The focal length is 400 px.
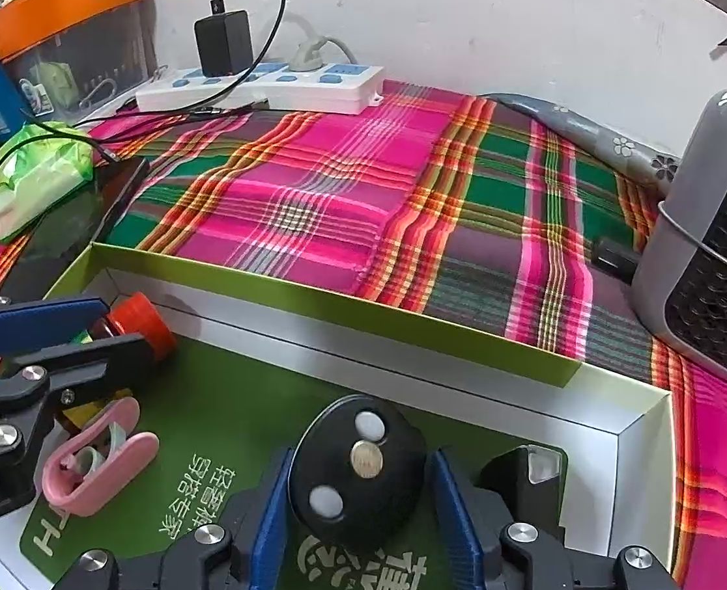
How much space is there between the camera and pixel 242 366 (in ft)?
0.478

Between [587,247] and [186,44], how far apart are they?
0.548m

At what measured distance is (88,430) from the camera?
108mm

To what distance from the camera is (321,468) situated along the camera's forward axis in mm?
99

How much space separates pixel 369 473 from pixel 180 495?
0.067 meters

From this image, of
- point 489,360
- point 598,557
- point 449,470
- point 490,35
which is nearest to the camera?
point 598,557

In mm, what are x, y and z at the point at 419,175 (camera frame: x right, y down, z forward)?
(34, -75, 242)

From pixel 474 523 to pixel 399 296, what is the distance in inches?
4.38

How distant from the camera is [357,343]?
0.139 metres

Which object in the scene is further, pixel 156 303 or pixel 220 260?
pixel 220 260

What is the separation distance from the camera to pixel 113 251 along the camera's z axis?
0.487 feet

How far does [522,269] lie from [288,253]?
0.363 feet

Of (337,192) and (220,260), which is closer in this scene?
(220,260)

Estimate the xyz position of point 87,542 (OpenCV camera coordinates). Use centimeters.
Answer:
(-9.9, 8.3, 9.6)

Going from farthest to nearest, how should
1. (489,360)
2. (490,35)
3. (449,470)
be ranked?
(490,35) > (489,360) > (449,470)

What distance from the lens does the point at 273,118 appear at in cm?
30.4

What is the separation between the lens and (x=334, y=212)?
0.662 ft

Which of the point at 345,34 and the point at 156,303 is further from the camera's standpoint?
the point at 345,34

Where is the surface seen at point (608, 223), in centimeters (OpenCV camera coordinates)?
(15.5, -5.1, 21.9)

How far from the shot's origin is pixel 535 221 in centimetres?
21.6

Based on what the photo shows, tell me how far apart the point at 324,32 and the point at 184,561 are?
47.2 cm

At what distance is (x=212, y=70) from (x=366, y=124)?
176mm

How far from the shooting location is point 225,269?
0.134 meters
